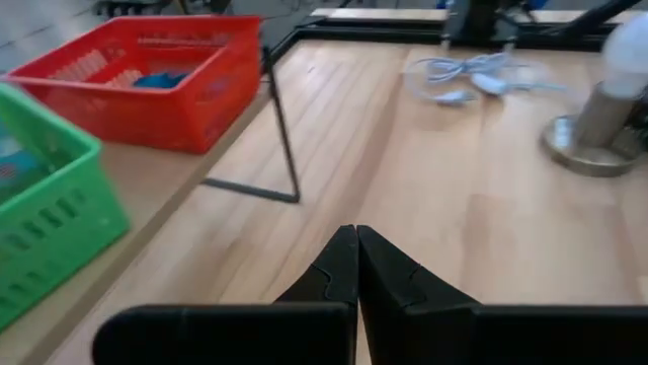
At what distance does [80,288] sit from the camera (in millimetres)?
166

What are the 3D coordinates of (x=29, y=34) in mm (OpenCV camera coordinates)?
(-3001, -1523, 3288)

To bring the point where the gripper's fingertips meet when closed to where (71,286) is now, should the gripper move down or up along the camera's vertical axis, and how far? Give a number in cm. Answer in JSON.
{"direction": "down", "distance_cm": 3.3}

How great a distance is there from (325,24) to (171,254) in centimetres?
60.7

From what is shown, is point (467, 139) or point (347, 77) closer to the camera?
point (467, 139)

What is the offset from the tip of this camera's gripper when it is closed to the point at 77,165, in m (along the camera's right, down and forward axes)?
(-0.124, -0.028, 0.039)

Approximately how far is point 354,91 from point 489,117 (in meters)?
0.211

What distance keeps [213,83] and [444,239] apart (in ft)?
0.835

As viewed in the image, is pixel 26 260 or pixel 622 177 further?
pixel 622 177

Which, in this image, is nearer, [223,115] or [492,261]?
[223,115]

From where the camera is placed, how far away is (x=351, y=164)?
42.1 cm

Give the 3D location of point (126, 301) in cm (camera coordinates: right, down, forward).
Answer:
(-19.9, 11.5, 32.2)

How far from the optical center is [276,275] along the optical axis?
1.061 feet

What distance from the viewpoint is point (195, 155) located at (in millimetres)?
231

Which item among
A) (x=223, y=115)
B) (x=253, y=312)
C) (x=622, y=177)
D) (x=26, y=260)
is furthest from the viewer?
(x=622, y=177)

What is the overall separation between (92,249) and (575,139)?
47.2cm

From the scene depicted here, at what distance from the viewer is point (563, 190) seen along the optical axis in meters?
0.352

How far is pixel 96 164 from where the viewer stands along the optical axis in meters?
0.155

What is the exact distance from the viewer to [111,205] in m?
0.171

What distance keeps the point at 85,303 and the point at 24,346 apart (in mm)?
26

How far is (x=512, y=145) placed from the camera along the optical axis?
410mm

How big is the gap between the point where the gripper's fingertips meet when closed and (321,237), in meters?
0.241

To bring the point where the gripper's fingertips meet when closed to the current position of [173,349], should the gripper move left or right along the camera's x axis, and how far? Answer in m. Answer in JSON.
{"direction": "left", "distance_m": 0.027}

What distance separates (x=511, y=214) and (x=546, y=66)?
1.115 feet

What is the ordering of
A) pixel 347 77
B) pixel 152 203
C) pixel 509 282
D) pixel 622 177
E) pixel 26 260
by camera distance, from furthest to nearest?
pixel 347 77
pixel 622 177
pixel 509 282
pixel 152 203
pixel 26 260

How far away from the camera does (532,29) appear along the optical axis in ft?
1.888

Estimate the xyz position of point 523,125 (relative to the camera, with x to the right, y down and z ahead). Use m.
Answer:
(0.264, -0.081, 0.435)
